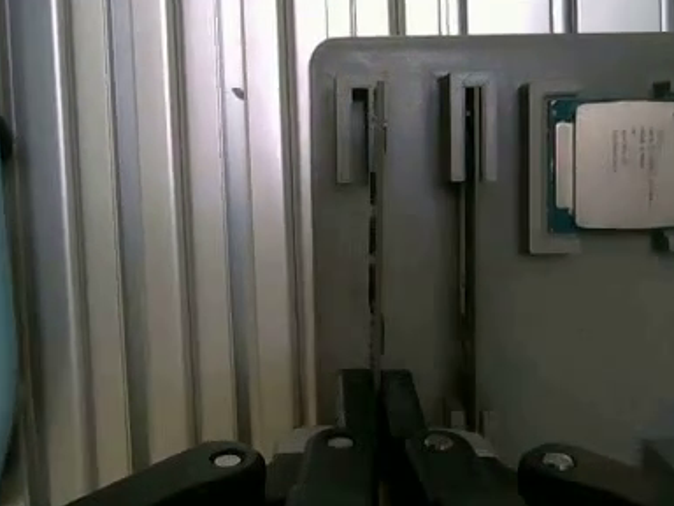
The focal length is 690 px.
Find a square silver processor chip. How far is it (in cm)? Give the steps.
Position in the image: (630, 144)
Opposite edges: (630, 101), (630, 229)
Apparent size = 229 - 101 = 128 px
Actual size ≈ 4.3 cm
Depth = focal length · actual size / apparent size = 690 · 4.3 / 128 = 23.2 cm
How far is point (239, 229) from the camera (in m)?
0.256
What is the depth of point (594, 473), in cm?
9.7
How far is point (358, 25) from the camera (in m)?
0.249
